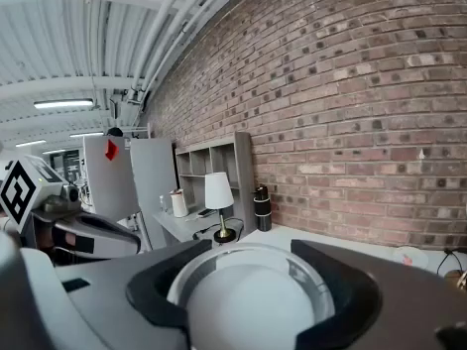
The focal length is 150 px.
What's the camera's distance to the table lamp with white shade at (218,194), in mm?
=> 751 mm
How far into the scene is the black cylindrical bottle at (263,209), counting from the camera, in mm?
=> 801 mm
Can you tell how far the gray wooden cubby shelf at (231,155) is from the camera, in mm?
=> 1069 mm
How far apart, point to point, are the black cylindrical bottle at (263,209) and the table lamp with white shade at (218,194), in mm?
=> 255 mm
